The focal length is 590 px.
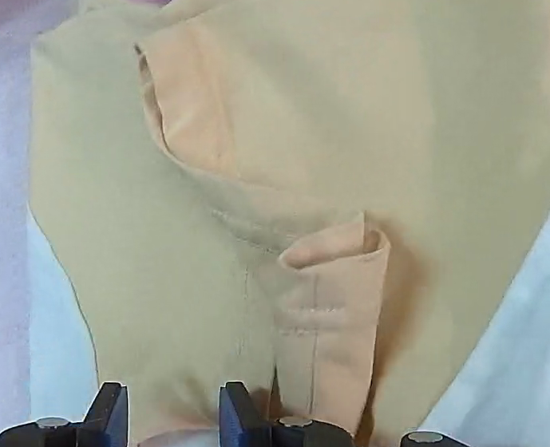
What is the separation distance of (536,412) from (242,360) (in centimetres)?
7.8

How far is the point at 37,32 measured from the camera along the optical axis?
0.884ft

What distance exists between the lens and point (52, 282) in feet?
0.70

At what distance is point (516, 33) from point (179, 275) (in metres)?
0.12

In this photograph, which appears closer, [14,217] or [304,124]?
[304,124]

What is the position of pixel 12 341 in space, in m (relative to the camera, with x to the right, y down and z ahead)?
(-0.114, 0.051, 0.238)

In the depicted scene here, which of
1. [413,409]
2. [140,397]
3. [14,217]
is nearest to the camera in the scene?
[413,409]

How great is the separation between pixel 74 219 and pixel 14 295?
2.34 inches

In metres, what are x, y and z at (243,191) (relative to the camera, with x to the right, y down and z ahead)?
(-0.009, -0.009, 0.166)

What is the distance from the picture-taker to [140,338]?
0.608 ft

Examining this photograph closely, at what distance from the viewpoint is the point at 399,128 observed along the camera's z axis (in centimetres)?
15.9

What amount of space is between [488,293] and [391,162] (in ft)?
0.14

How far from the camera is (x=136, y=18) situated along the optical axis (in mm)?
209

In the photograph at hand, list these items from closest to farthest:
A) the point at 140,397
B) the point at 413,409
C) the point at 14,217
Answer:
the point at 413,409 → the point at 140,397 → the point at 14,217

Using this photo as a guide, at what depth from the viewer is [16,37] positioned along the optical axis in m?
0.28

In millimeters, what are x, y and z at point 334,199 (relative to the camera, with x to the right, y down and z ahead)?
(16, -7, 161)

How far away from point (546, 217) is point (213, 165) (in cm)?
9.5

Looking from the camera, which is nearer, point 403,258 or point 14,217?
point 403,258

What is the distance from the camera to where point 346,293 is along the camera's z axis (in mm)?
143

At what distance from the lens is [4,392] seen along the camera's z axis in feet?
0.77

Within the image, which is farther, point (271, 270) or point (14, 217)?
point (14, 217)

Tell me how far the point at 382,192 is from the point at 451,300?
0.03m

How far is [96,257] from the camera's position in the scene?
8.01 inches
